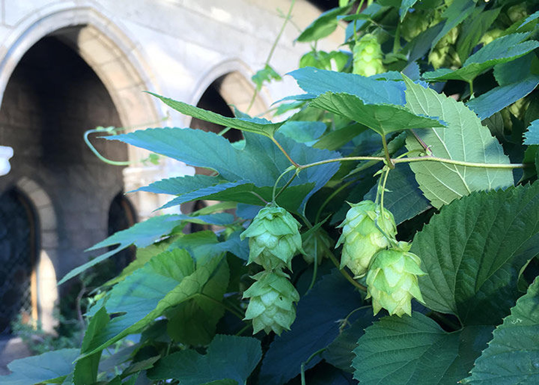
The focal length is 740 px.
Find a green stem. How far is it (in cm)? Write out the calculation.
Position in the image: (461, 163)
Edge pixels: (393, 159), (531, 166)
Apparent span = √((531 − 393)² + (166 − 159)²) = 138 px
Physical span ≈ 7.6 cm
Depth = focal length × physical span / apparent span = 740 × 7.6 / 138 = 40.8 cm
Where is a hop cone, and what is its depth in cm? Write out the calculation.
Position in the image: (394, 280)
Edge pixels: (390, 314), (400, 242)
Apparent span = √((400 − 390)² + (314 − 242)²) = 73 px
Physical span ≈ 3.6 cm
Depth = focal length × physical span / apparent span = 740 × 3.6 / 73 = 36.5 cm
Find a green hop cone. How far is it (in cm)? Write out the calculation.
Position in the image: (364, 235)
Edge pixels: (350, 269), (376, 205)
Apparent span = √((376 − 350)² + (269 − 205)²) = 69 px
Physical span ≈ 3.5 cm
Depth = focal length × physical span / apparent span = 740 × 3.5 / 69 = 37.5 cm
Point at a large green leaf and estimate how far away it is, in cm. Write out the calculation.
Position in the image: (236, 160)
Edge pixels: (109, 137), (332, 174)
Apparent span = √((332 − 109)² + (174 − 137)²) = 226 px
Physical span ≈ 14.3 cm
Depth = focal length × physical span / apparent span = 740 × 14.3 / 226 = 46.8 cm
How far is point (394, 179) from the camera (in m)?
0.438
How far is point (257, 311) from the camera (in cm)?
41.1
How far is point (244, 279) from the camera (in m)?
0.581
